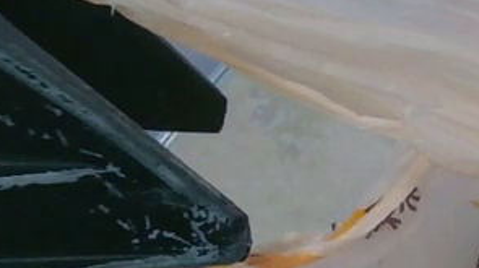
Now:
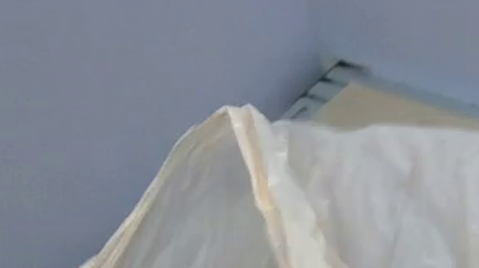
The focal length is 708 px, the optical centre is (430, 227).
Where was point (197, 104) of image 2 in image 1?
out of view
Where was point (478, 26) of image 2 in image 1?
out of view
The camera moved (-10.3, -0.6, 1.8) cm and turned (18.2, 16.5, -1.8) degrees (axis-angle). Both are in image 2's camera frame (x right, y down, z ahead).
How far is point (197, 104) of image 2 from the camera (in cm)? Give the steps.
Match in image 1: out of view, so can't triangulate
Estimated depth ≈ 63.1 cm
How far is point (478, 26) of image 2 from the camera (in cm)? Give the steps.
Match in image 1: out of view, so can't triangulate
Estimated depth ≈ 61.5 cm
